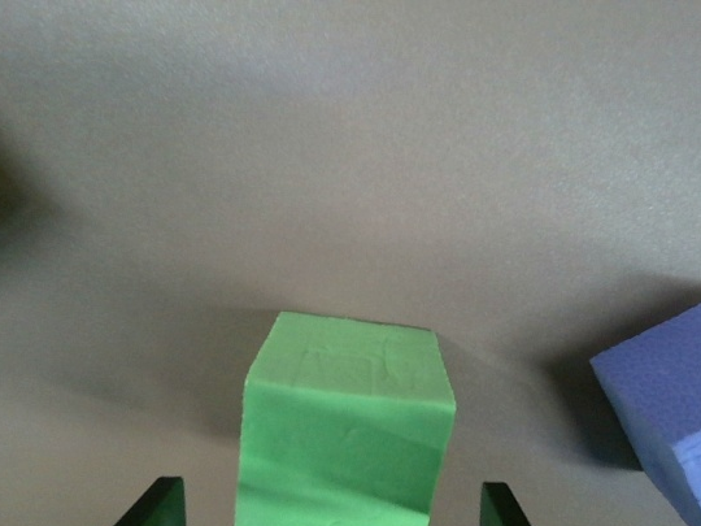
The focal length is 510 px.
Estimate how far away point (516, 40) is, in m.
0.16
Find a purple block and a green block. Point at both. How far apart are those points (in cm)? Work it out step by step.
Purple block: pixel (691, 383), depth ≈ 15.7 cm
Green block: pixel (351, 405), depth ≈ 14.1 cm
Gap across the image ≈ 10.6 cm
Depth gap = 15.7 - 14.1 = 1.6 cm
Distance = √(gap across the image² + depth gap²) = √(10.6² + 1.6²) = 10.7 cm
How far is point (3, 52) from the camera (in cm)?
16.9
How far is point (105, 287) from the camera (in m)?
0.20
